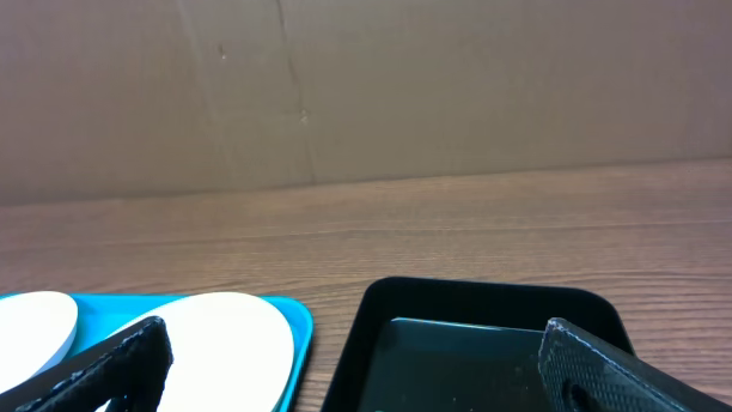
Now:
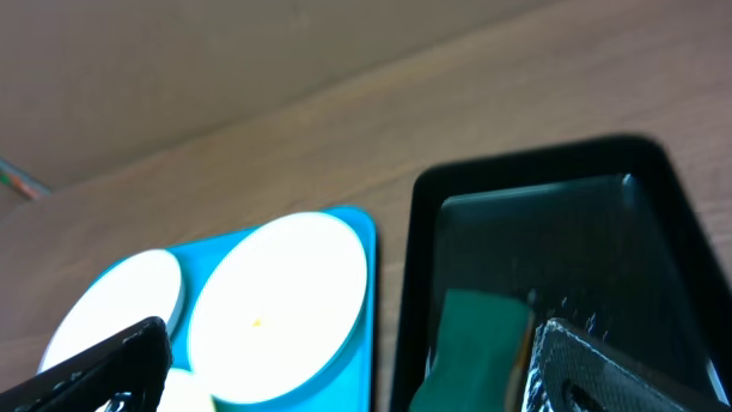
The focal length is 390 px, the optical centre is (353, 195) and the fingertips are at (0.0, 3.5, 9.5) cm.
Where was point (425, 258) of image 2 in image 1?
[358, 371]
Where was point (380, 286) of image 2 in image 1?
[300, 393]
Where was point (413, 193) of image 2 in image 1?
[362, 301]
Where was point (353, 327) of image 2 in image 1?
out of view
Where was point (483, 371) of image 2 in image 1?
out of view
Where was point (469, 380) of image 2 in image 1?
out of view
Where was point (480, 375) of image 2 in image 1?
out of view
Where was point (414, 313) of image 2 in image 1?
out of view
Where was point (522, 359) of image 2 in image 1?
out of view
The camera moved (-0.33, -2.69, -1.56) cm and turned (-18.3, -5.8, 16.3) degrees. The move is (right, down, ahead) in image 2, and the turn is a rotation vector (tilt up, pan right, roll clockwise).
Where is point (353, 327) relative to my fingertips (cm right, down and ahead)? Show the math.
In image 1: out of view, so can't triangulate
Depth by eye ≈ 31.1 cm
Right of the camera = (x − centre x) × depth ÷ focal length = (353 − 353) × 31.1 ÷ 390 = 0.0 cm
Down from the camera = (y − centre y) × depth ÷ focal length = (327 − 195) × 31.1 ÷ 390 = 10.5 cm
Offset = (right, down, depth) − fingertips = (0.0, 10.5, 31.1) − (0.0, 3.5, 9.5) = (0.0, 7.0, 21.6) cm
If I closed now, would that point be between the fingertips? no
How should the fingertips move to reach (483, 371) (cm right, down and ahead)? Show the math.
In image 1: out of view, so can't triangulate
Depth by eye ≈ 23.6 cm
Right of the camera = (x − centre x) × depth ÷ focal length = (483 − 353) × 23.6 ÷ 390 = 7.9 cm
Down from the camera = (y − centre y) × depth ÷ focal length = (371 − 195) × 23.6 ÷ 390 = 10.7 cm
Offset = (right, down, depth) − fingertips = (7.9, 10.7, 23.6) − (0.0, 3.5, 9.5) = (7.9, 7.2, 14.1) cm
If I closed now, would that point be between the fingertips? no
